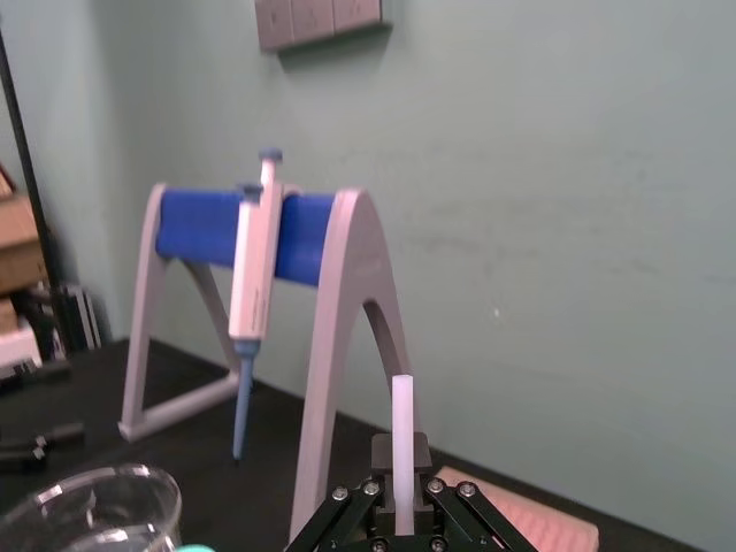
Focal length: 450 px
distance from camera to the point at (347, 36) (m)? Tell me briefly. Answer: In this image, the depth of the point at (347, 36) is roughly 0.719 metres.
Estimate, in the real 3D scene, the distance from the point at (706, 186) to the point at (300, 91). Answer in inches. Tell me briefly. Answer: The distance of the point at (706, 186) from the point at (300, 91) is about 24.9 inches.
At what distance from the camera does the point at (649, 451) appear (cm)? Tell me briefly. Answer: The distance from the camera to the point at (649, 451) is 61.4 centimetres.
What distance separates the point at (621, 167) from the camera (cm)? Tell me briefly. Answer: The camera is separated from the point at (621, 167) by 55.1 centimetres.
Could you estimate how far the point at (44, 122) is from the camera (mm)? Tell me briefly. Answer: The camera is separated from the point at (44, 122) by 1440 millimetres.
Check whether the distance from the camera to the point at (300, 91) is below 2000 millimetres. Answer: Yep.
